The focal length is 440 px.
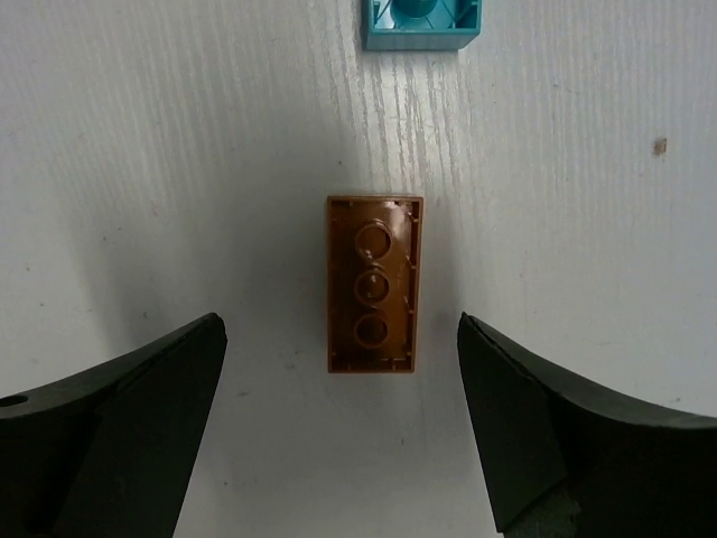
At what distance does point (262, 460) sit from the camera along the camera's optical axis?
0.183m

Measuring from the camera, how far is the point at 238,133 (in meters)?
0.149

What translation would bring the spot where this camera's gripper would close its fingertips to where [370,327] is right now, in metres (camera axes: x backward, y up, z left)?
(-0.009, -0.002, -0.010)

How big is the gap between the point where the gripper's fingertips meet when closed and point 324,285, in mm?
20

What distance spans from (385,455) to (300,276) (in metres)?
0.085

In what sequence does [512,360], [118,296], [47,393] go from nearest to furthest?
[47,393]
[512,360]
[118,296]

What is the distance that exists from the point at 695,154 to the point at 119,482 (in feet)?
0.657

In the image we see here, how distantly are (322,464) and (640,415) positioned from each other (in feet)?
0.468

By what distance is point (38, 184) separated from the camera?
151 millimetres

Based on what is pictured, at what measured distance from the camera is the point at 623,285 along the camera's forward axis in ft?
0.551

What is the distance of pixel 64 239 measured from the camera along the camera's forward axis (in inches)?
6.15

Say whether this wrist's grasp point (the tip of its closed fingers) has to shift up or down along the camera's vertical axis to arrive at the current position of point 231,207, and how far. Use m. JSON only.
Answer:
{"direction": "up", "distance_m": 0.041}

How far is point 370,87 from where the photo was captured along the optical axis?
0.146 m

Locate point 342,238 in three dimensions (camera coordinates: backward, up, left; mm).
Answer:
(-150, 13, 6)

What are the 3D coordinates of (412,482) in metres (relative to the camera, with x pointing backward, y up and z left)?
(-0.189, -0.089, -0.023)

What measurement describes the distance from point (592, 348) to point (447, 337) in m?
0.059

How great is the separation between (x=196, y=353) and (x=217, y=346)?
2.0 cm

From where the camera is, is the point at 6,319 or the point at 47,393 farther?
the point at 6,319

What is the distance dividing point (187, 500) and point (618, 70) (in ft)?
0.774

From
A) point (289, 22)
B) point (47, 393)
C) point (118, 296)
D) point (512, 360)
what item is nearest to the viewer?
point (47, 393)

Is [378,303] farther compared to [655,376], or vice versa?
[655,376]

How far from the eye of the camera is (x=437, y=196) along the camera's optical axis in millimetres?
157

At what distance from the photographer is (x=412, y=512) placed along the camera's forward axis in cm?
19.3

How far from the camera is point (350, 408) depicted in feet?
0.584

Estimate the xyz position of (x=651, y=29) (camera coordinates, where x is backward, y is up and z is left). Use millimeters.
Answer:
(-144, 82, -97)

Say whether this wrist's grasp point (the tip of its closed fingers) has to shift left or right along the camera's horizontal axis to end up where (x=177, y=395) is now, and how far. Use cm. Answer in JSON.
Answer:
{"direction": "left", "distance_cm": 4.0}
